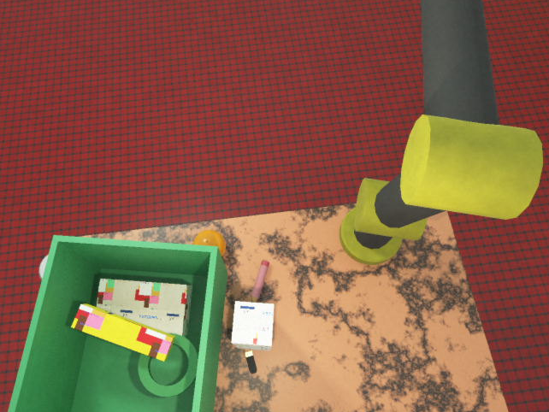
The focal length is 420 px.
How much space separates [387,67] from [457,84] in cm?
157.9

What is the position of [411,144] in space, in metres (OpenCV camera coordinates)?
(0.165, -0.075, 0.521)

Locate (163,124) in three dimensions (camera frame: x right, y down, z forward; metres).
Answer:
(-0.489, -0.360, 1.844)

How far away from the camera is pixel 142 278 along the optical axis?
94.2 cm

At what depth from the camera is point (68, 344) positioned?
0.81m

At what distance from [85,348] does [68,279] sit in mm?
185

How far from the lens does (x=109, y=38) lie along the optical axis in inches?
79.18

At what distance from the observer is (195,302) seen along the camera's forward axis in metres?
0.93

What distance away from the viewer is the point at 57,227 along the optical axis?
1.66 metres

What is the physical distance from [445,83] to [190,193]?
1.33m

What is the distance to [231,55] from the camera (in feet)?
6.51

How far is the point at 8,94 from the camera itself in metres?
1.88

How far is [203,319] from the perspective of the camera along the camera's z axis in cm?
70.3

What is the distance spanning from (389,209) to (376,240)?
205mm

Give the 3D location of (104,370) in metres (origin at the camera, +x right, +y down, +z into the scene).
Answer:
(-0.355, 0.345, 0.870)

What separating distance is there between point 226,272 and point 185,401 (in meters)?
0.27

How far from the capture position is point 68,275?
0.79 m
